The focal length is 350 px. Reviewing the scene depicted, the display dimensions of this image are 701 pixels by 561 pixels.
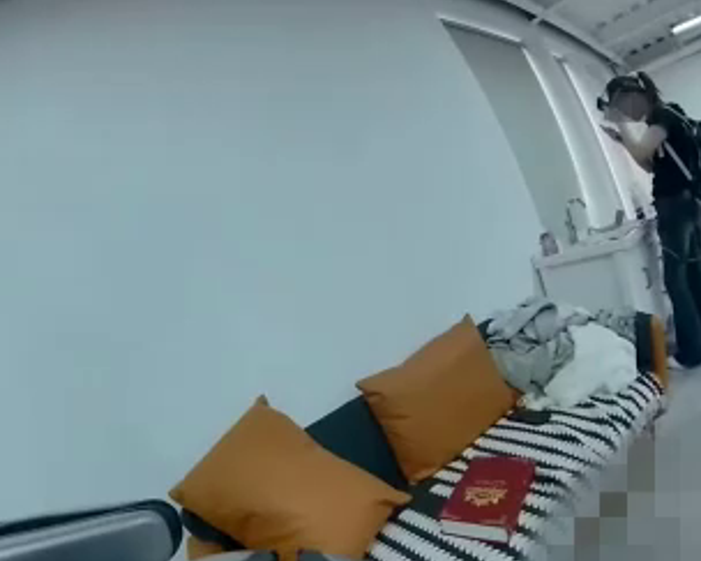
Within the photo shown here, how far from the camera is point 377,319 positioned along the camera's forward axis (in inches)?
50.25

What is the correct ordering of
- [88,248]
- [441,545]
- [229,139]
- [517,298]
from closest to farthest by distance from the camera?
1. [441,545]
2. [88,248]
3. [229,139]
4. [517,298]

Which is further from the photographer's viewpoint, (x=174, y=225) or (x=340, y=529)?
(x=174, y=225)

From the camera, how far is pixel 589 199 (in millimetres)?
2728

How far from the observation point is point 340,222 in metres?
1.300

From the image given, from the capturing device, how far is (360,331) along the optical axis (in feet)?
4.040

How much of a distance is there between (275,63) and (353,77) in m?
0.352

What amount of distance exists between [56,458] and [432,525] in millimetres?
1050

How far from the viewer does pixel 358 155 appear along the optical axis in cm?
142.5

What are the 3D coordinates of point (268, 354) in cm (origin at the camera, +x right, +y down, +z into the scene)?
(-25.4, 22.4, 105.1)

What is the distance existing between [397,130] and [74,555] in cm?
170.8

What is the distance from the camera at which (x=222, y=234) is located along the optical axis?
1.078m

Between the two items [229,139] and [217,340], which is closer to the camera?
[217,340]

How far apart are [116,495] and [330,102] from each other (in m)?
1.603

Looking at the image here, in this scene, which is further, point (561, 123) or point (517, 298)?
point (561, 123)

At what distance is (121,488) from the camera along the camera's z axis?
0.724m

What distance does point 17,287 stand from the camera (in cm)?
74.0

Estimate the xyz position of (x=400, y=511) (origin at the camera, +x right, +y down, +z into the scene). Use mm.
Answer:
(160, 629, 833)

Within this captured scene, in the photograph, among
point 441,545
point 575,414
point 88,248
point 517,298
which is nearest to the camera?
point 441,545

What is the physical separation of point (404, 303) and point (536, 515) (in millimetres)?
858

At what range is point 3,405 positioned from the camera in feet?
2.075

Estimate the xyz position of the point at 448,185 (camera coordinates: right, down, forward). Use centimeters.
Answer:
(44.4, -43.7, 164.2)

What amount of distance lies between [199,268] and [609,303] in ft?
5.930
